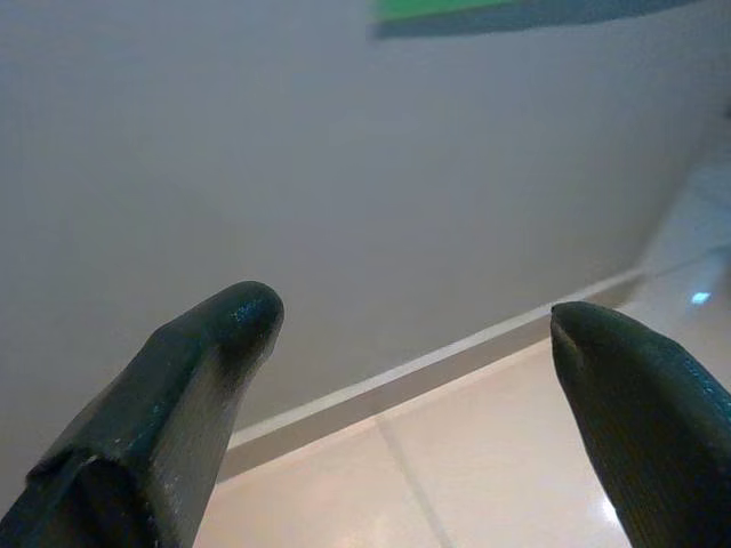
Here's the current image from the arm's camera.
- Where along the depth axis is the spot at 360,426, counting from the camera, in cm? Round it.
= 89
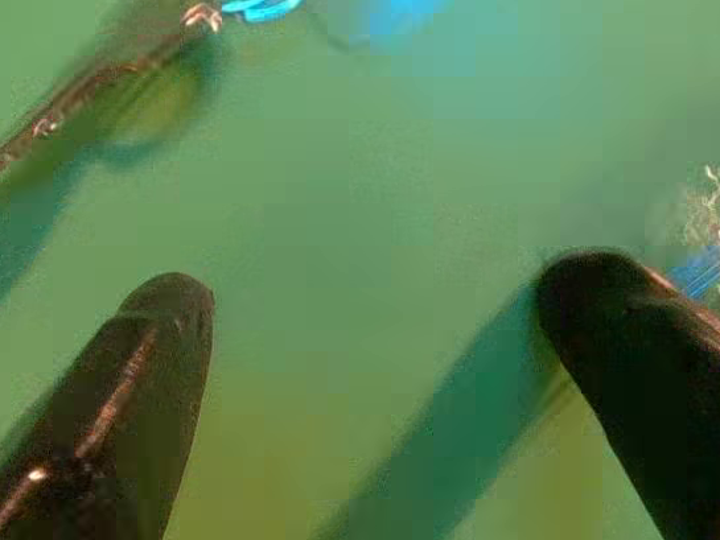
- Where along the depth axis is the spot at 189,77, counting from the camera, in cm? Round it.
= 10
